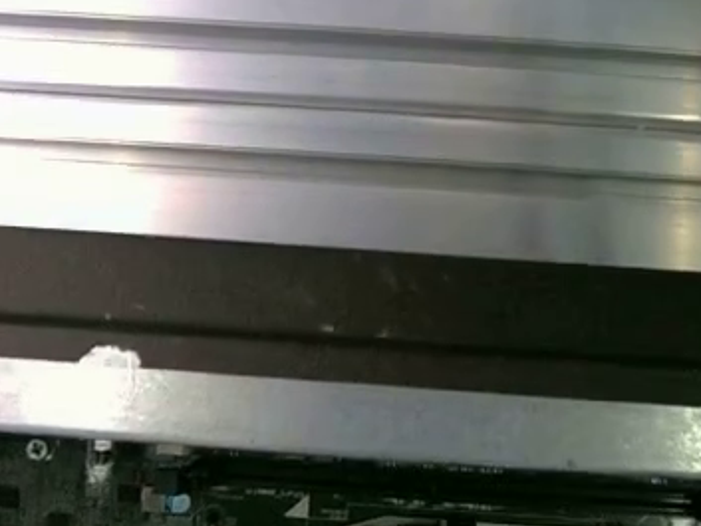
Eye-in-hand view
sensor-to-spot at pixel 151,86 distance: 25.2 centimeters
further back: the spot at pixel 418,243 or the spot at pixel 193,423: The spot at pixel 418,243
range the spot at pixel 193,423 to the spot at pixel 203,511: 15.9 centimeters
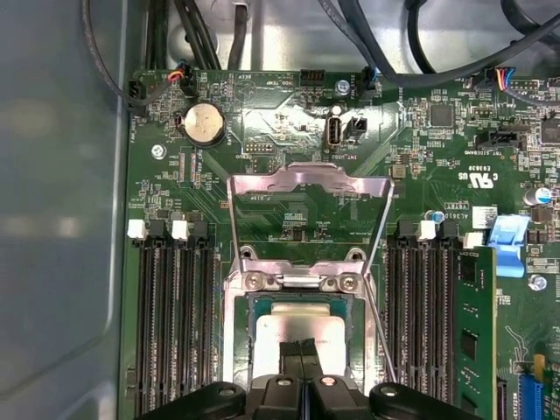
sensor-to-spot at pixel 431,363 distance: 17.0 centimeters
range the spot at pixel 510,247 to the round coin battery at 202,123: 16.6 centimeters
